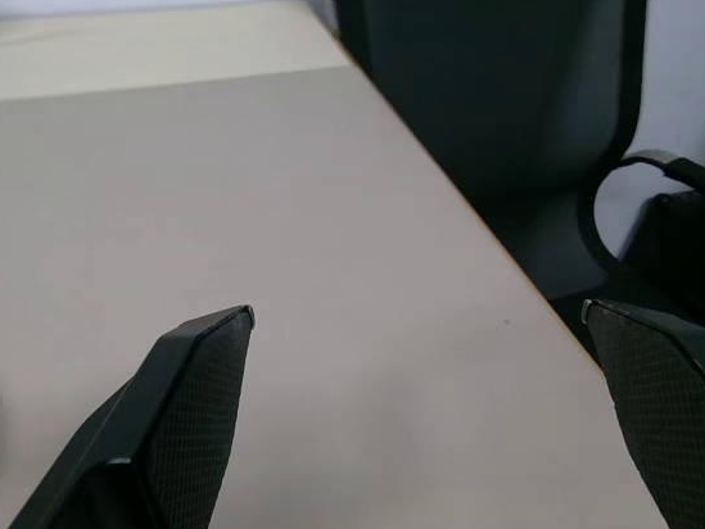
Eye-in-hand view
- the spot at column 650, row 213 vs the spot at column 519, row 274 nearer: the spot at column 519, row 274
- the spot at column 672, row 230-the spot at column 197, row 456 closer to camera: the spot at column 197, row 456
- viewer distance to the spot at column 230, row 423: 4 inches
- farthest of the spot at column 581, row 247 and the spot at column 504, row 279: the spot at column 581, row 247
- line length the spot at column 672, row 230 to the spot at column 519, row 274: 29 inches
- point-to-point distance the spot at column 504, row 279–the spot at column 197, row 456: 9 inches
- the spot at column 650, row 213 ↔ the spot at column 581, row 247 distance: 7 inches
